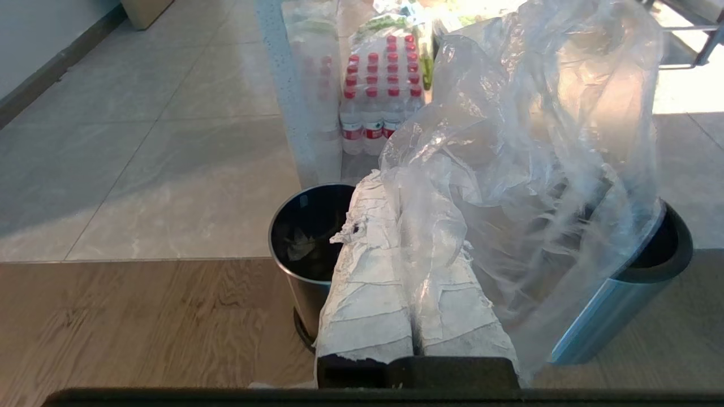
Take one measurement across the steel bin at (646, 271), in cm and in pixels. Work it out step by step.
True span ≈ 31.6 cm
Edges: (577, 363), (684, 222)
Apparent span = √((684 − 577)² + (363 − 222)²) = 177 px
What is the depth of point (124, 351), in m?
0.764
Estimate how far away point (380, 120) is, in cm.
103.8
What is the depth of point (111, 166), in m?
1.168
